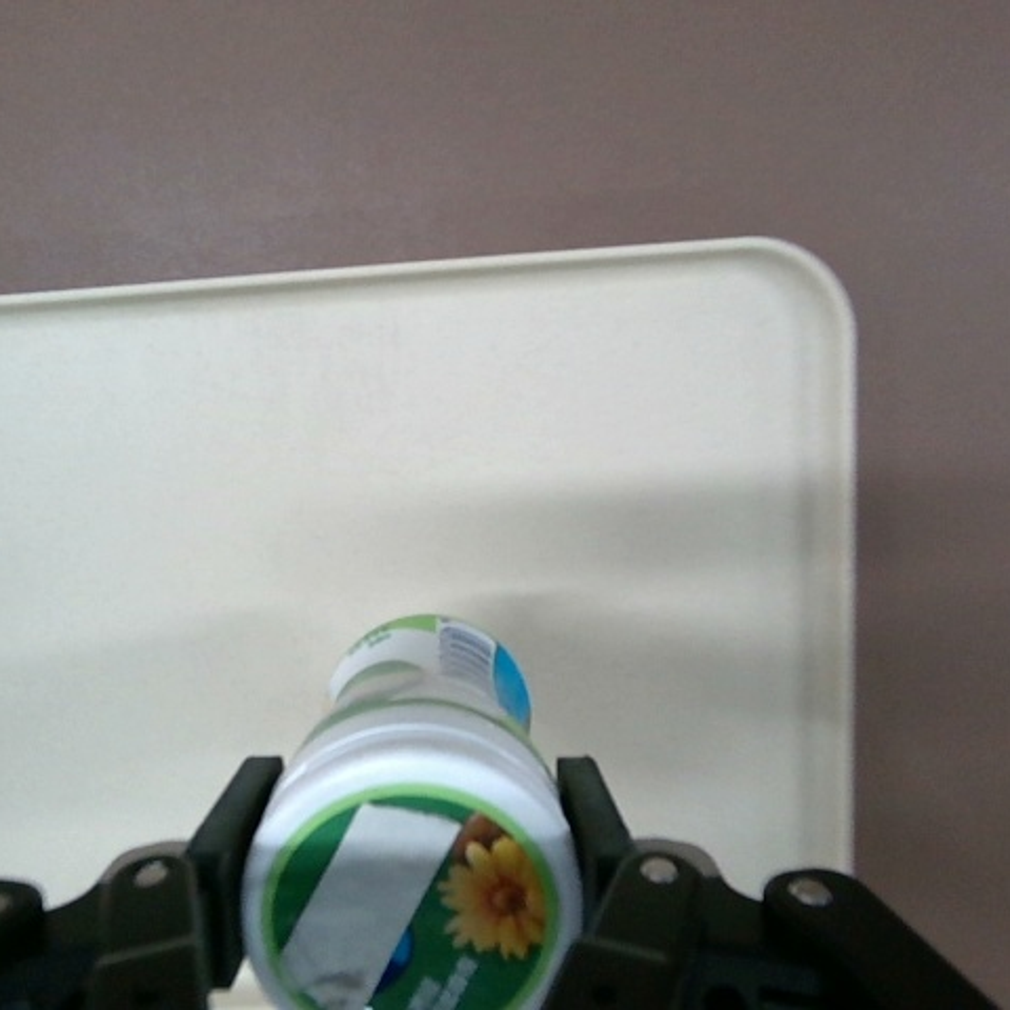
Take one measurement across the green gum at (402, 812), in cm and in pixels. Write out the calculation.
True size ~ 4.5 cm
Endpoints: (264, 812), (562, 812)
Size in pixels = 562 - 264 = 298 px
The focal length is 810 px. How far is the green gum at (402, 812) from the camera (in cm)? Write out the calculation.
Depth = focal length * true size / size in pixels = 810 * 4.5 / 298 = 12.2 cm
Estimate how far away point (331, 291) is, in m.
0.271
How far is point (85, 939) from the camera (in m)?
0.095
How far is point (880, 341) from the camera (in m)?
0.274
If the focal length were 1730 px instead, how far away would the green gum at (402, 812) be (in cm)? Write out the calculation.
Depth = focal length * true size / size in pixels = 1730 * 4.5 / 298 = 26.1 cm
